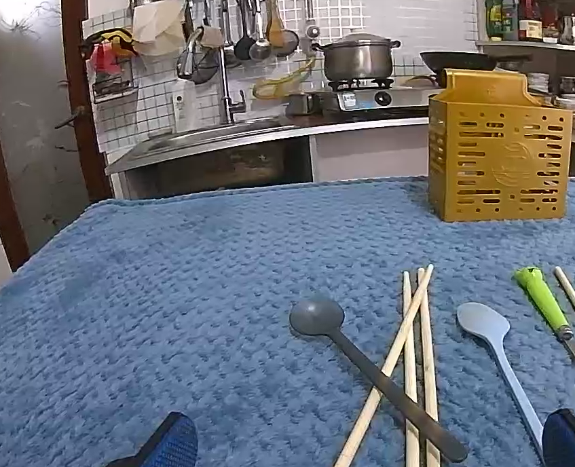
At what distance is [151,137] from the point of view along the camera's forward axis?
168.5 cm

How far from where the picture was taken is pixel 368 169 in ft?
4.37

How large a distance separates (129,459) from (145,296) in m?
0.29

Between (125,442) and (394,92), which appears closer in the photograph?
(125,442)

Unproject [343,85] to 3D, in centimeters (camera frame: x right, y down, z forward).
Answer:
(18.1, -52.8, 142.0)

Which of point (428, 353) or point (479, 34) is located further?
point (479, 34)

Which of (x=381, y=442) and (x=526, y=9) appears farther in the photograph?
(x=526, y=9)

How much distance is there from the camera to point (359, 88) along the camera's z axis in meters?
1.37

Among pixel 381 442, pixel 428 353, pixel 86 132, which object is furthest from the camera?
pixel 86 132

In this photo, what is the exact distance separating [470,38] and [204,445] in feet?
6.84

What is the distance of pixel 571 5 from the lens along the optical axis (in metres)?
1.47

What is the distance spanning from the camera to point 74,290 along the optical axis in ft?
1.29

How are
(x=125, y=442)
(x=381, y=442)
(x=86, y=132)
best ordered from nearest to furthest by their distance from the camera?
(x=381, y=442) < (x=125, y=442) < (x=86, y=132)

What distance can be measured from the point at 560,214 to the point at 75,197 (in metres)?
1.86

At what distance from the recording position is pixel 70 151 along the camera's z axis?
1.68 meters

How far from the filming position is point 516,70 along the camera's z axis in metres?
1.70

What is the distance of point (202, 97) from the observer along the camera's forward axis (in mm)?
1639

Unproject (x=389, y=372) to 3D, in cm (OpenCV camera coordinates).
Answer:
(5.5, 7.5, 21.5)

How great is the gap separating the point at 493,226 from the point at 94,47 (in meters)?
1.60

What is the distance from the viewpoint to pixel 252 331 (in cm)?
28.4

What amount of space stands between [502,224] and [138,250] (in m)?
0.40

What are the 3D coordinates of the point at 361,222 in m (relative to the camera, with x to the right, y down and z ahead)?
(0.079, -0.012, 0.447)

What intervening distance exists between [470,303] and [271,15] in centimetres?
159.5
